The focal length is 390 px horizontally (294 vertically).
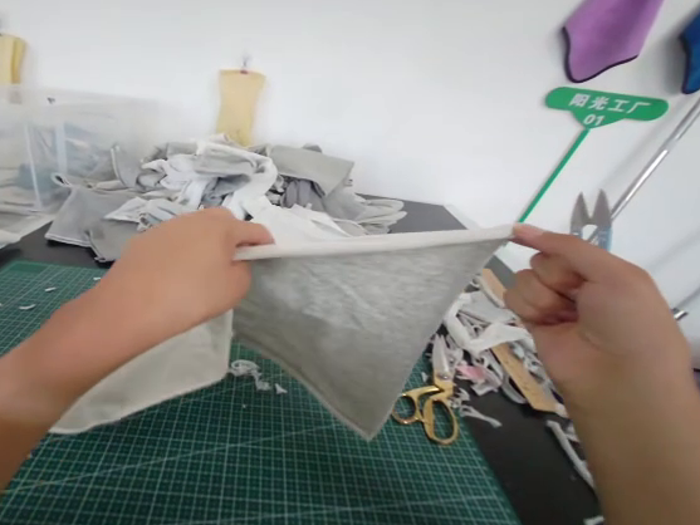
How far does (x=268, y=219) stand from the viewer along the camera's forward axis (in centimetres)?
68.2

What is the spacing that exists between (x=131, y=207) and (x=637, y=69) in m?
1.37

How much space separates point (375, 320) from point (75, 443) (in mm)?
293

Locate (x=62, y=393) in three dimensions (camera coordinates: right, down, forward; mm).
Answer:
(-135, 83, 160)

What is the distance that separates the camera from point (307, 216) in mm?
737

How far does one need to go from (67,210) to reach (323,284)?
1.971ft

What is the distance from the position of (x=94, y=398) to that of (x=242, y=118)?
1.13 m

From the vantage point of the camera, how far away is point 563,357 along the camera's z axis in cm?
27.3

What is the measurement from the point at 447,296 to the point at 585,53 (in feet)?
3.98

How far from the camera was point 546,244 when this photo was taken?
0.29 metres

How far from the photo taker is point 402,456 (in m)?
0.40

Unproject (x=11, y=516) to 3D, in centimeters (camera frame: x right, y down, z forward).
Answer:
(-23.9, 24.2, 23.8)

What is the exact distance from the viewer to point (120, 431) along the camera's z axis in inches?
12.62

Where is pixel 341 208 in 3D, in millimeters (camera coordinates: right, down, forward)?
(-26, -168, 903)

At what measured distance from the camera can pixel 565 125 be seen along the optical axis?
1.30 m

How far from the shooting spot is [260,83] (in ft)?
3.43

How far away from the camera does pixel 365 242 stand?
0.29m

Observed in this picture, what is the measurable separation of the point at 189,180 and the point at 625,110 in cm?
129.6
